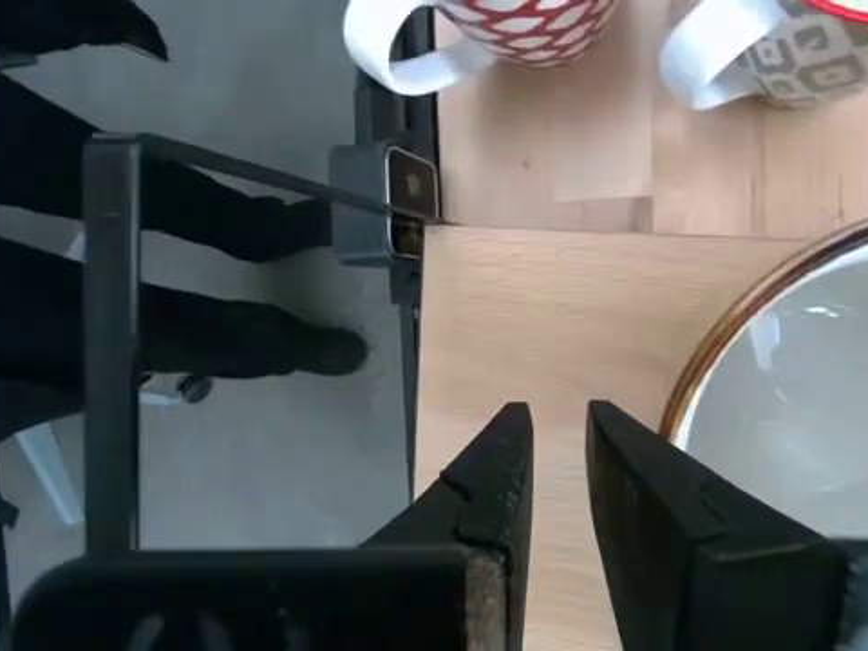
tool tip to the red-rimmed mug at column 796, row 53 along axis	3.3 inches.
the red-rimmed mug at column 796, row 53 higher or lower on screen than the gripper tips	Higher.
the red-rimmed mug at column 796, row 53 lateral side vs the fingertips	Right.
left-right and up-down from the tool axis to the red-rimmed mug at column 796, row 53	2.7 inches right, 2.8 inches up.
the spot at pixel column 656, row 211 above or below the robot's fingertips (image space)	Above.
